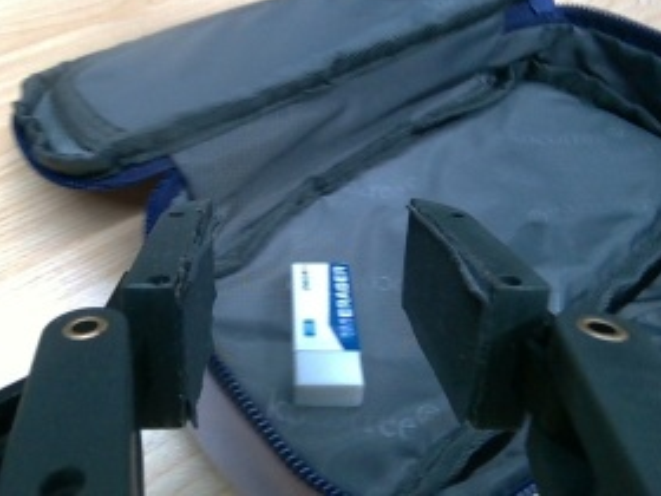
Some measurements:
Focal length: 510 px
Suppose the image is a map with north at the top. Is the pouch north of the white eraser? yes
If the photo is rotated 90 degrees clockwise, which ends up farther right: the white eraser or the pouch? the pouch
